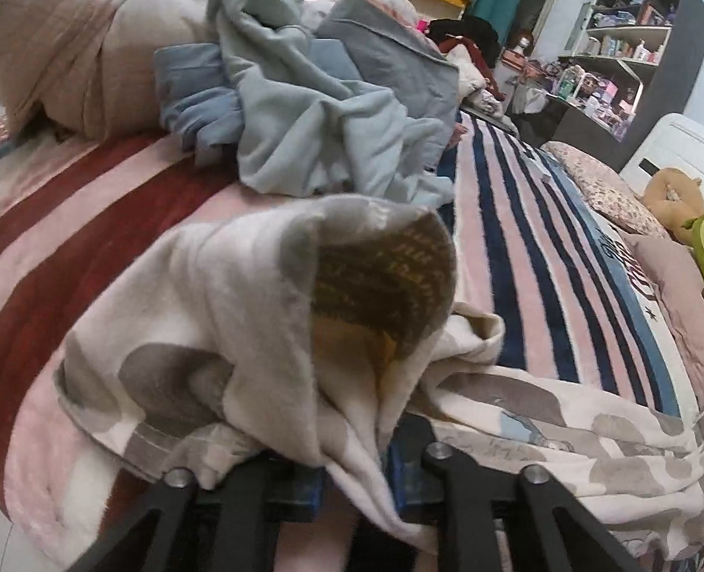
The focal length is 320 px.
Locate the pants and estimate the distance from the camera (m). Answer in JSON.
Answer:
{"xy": [230, 288], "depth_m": 0.066}

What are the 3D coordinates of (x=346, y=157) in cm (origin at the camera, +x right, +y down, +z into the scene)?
(-0.5, -12.1, 28.7)

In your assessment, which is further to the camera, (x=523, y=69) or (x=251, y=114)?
(x=523, y=69)

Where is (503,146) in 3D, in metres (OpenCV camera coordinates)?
(0.469, -0.442, 0.857)

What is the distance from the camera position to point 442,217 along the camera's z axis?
0.351 m

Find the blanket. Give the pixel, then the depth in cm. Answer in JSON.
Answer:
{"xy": [529, 246], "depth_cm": 38.2}

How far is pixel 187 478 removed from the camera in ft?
0.206

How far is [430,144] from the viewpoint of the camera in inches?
17.96

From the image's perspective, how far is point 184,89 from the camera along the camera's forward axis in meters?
0.233

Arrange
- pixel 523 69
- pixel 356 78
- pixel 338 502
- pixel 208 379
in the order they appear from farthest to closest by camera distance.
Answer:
pixel 523 69 > pixel 356 78 > pixel 338 502 > pixel 208 379

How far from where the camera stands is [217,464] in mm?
68

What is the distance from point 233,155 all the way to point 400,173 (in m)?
0.173

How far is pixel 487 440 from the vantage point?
155mm

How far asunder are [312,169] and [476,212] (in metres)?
0.233

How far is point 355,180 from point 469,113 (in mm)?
1734

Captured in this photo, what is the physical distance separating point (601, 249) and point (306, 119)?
62.0 cm

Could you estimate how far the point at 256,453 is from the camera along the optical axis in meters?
0.075

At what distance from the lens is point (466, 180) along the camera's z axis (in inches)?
19.10

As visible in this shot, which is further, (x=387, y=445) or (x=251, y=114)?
(x=251, y=114)
